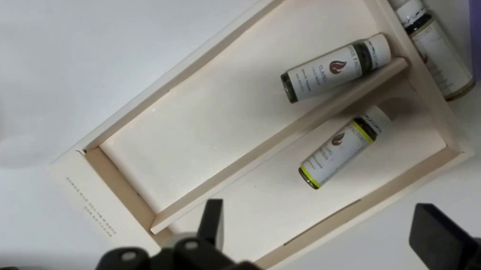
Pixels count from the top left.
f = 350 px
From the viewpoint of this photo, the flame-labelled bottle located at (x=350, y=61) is 10 in away.
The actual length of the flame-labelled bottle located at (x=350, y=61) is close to 3 in.
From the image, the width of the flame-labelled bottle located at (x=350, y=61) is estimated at 1 in.
